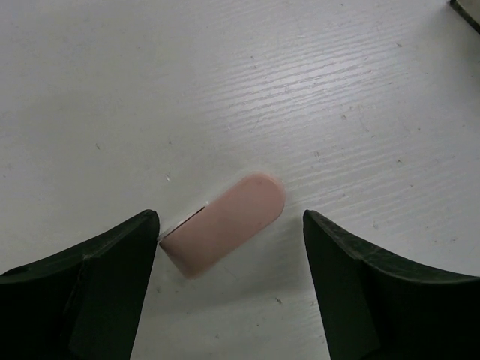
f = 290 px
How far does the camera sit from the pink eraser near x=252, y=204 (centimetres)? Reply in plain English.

Roughly 12.6 centimetres from the viewpoint.

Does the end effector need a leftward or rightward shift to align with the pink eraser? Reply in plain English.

Going by the photo, right.

